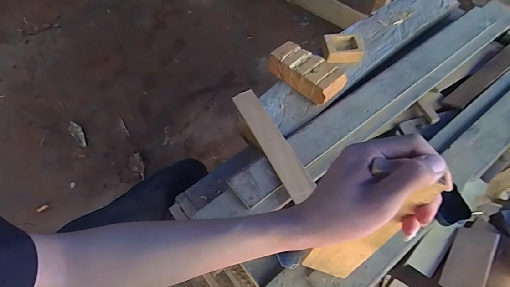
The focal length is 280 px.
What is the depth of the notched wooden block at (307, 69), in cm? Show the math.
Edges: (274, 49), (337, 93)
Physical span ≈ 15.9 cm
Span in the image = sqrt((337 - 274)^2 + (93 - 49)^2) = 77 px
Depth = focal length * physical span / span in the image = 280 * 15.9 / 77 = 57.8 cm
